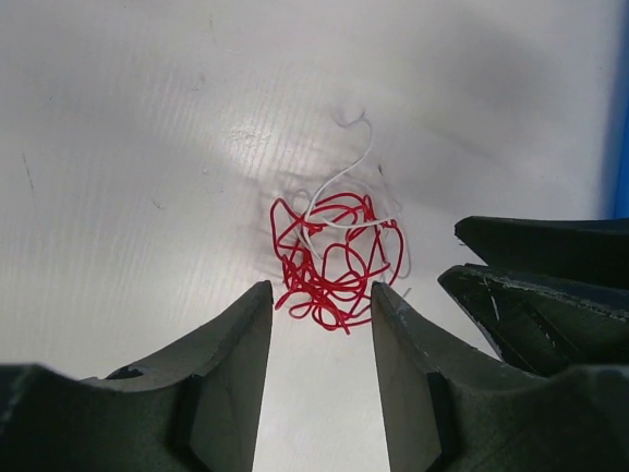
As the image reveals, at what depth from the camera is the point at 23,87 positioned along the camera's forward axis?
0.629 feet

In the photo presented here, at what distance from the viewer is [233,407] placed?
90mm

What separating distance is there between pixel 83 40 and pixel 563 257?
247mm

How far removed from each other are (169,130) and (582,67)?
0.274 meters

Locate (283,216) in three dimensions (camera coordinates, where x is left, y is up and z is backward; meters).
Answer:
(0.018, 0.011, -0.250)

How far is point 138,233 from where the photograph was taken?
22.7cm

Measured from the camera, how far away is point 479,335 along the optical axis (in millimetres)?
338

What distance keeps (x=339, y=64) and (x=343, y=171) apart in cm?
5.9

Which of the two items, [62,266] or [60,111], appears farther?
[62,266]

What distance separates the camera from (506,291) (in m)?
0.173

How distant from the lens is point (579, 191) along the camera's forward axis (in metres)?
0.324

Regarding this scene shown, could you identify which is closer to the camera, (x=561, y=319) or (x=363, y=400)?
(x=561, y=319)

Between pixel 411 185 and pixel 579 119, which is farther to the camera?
pixel 579 119

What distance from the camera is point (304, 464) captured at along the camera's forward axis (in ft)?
1.046

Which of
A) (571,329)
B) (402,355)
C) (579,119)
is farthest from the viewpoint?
(579,119)

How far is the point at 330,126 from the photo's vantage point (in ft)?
0.797

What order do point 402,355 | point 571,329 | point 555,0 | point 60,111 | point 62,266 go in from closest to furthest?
point 402,355, point 571,329, point 60,111, point 62,266, point 555,0

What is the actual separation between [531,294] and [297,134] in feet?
0.470

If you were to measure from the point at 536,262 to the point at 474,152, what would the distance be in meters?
0.097

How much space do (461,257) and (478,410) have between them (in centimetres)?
27.3

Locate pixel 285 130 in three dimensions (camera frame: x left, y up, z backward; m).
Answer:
(0.016, 0.058, -0.235)

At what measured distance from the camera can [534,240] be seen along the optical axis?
0.686 ft

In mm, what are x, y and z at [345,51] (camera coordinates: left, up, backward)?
(-17, 100, -232)
